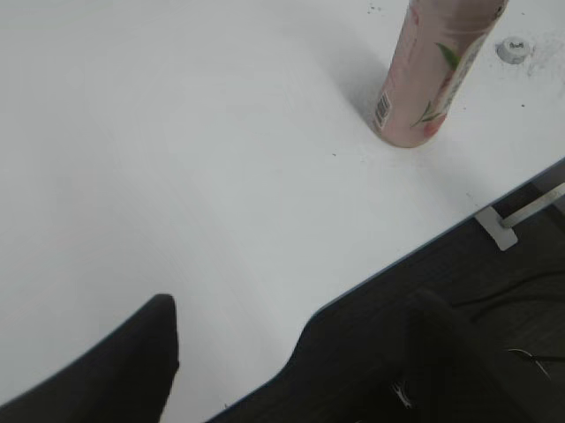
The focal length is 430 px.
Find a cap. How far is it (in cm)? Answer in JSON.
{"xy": [514, 49], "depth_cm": 43.6}
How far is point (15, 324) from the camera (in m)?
0.306
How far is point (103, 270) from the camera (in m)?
0.324
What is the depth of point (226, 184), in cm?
36.0
